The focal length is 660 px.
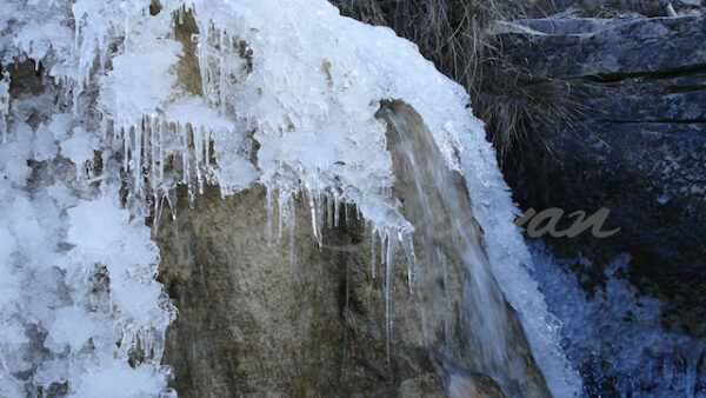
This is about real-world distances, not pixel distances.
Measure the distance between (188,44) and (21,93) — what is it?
513 millimetres

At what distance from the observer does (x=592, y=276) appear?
3098 millimetres

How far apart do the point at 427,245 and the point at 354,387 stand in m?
0.57

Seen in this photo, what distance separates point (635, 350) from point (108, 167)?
234 centimetres

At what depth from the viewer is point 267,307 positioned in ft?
6.70

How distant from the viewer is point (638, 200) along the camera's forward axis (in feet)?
9.73

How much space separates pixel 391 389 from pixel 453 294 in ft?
1.42

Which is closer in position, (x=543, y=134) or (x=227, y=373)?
(x=227, y=373)

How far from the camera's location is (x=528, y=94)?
3.33 meters

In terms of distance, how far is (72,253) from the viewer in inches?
73.7

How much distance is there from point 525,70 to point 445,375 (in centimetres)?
180

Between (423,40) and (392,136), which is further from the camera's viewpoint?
(423,40)

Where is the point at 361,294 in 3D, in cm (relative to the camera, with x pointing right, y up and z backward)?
(3, -32, -219)

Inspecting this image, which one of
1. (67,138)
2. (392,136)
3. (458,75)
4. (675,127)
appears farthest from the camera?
(458,75)

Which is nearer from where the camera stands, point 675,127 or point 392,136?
point 392,136

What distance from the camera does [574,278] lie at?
10.3 ft

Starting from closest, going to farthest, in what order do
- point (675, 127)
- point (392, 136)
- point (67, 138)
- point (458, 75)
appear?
1. point (67, 138)
2. point (392, 136)
3. point (675, 127)
4. point (458, 75)

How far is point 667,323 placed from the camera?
2.86m

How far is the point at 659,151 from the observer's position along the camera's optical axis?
9.61 ft

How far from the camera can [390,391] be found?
2166mm

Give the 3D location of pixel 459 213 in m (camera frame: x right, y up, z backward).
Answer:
(0.42, -0.06, -2.58)

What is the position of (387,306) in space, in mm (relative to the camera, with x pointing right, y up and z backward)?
(118, -366, -2225)

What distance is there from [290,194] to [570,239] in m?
1.67
